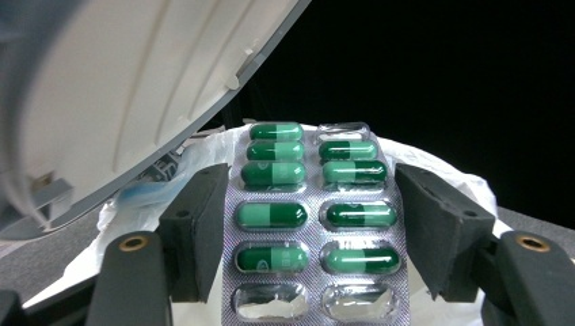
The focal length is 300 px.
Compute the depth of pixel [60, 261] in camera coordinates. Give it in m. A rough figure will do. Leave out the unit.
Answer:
1.18
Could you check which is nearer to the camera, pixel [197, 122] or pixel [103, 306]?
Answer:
pixel [103, 306]
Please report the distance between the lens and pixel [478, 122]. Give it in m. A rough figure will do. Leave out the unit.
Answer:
0.49
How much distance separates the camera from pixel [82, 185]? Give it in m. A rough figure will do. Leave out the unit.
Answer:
0.14
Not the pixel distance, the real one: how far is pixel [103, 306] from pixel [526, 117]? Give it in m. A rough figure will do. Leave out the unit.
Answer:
0.57
